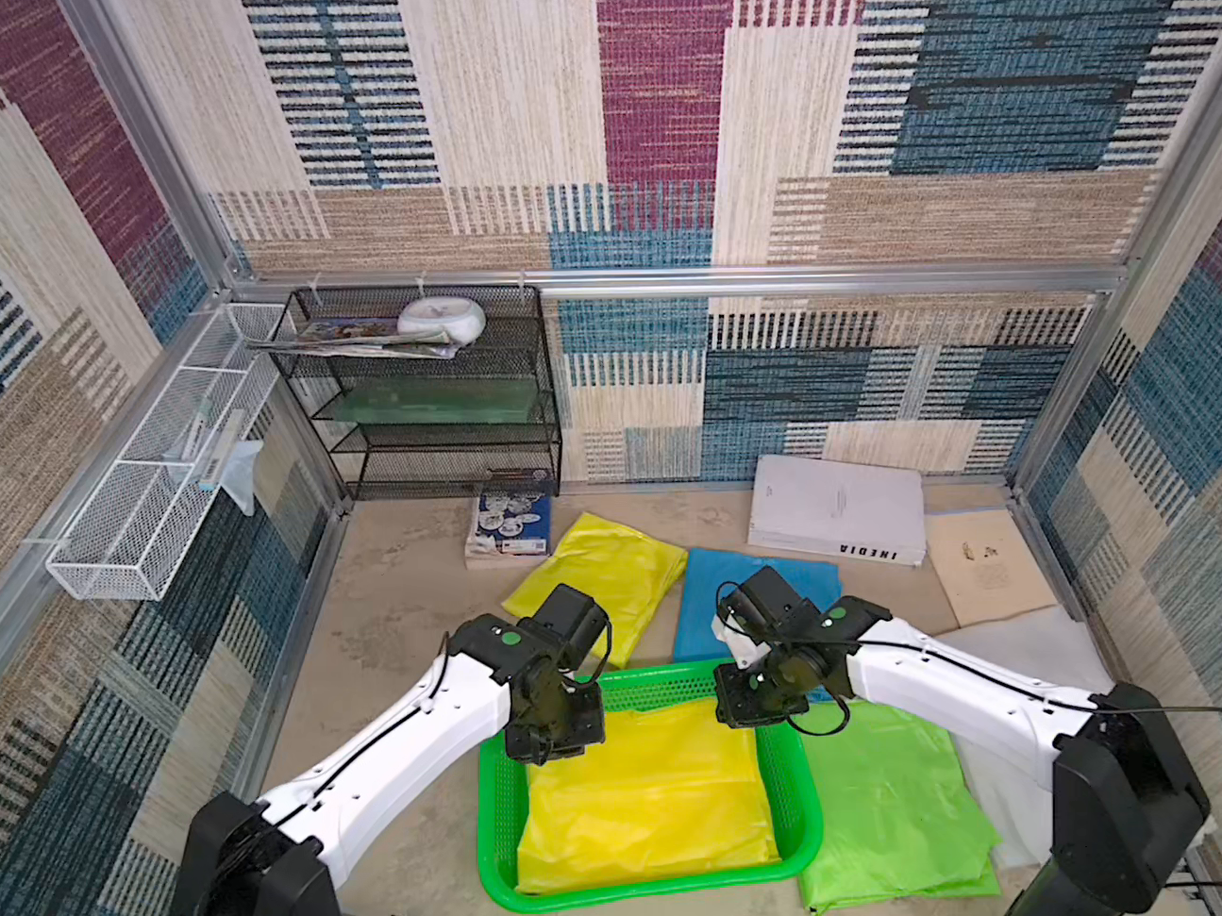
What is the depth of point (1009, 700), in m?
0.516
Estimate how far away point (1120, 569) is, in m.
1.023
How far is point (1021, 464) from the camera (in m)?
1.233
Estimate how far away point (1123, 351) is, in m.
1.002
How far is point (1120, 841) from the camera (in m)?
0.449
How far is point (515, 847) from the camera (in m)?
0.817
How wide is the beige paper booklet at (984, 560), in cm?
17.4
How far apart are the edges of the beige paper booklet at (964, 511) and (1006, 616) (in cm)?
18.7
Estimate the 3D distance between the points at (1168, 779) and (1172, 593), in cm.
56.7
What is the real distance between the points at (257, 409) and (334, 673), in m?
0.377
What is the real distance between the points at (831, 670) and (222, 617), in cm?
79.2
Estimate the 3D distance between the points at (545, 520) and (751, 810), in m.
0.569
